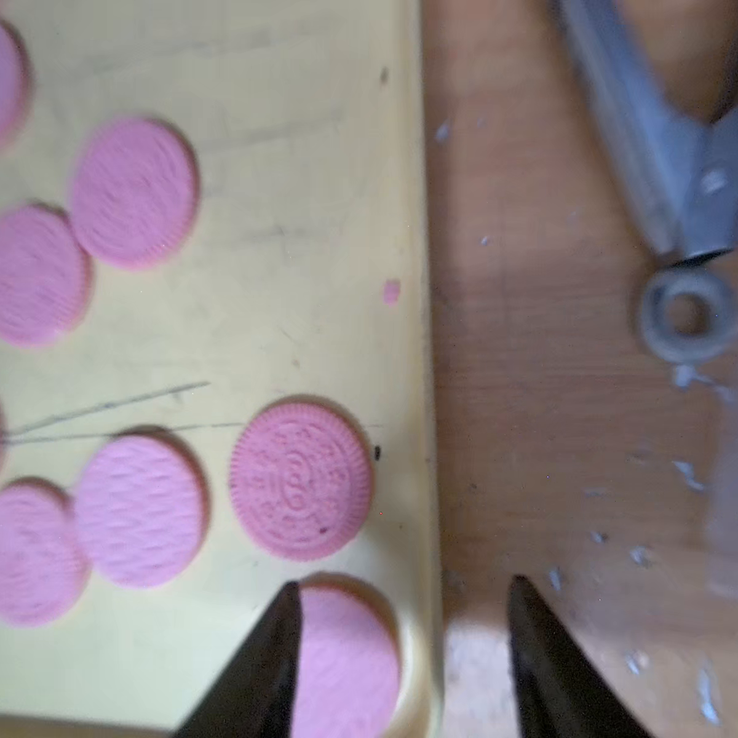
Which direction on screen, down or up, brings the round pink cookie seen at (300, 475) to the pale yellow plastic tray seen at (288, 85)?
up
Is the round pink cookie narrower than 9.9 cm or not? (Y/N)
Y
